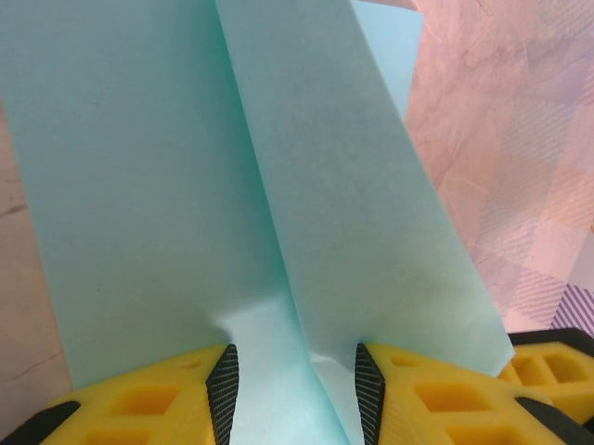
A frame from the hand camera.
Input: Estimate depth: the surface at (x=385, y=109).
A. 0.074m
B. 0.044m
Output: A.
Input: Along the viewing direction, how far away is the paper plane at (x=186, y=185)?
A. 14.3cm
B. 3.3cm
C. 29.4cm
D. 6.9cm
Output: D.
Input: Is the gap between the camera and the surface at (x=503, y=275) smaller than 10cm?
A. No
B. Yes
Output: A.
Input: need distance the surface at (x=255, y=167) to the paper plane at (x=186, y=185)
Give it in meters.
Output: 0.017m
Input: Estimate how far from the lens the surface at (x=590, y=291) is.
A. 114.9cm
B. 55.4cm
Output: B.
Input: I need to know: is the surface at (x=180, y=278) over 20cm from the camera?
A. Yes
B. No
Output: B.
